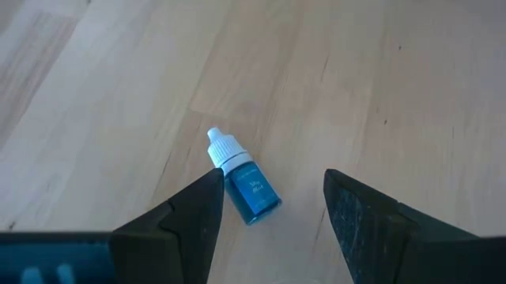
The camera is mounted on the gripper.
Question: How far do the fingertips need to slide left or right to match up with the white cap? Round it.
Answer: left by 2 centimeters

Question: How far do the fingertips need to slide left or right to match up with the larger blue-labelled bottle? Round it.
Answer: left by 1 centimeter

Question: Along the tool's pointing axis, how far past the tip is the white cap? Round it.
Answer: 1 centimeter

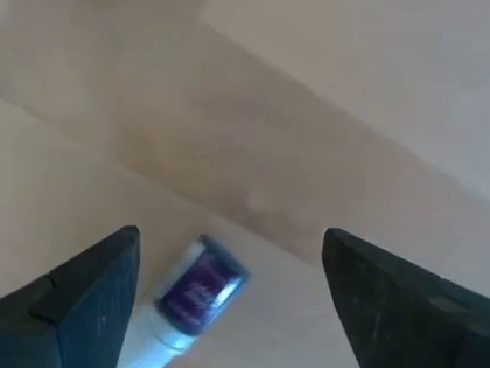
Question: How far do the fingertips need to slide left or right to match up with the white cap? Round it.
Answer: left by 2 centimeters

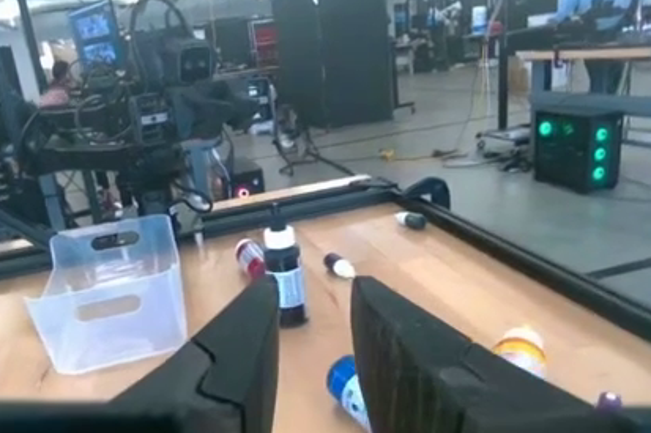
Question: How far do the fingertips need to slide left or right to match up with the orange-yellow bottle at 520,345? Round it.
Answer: right by 17 centimeters

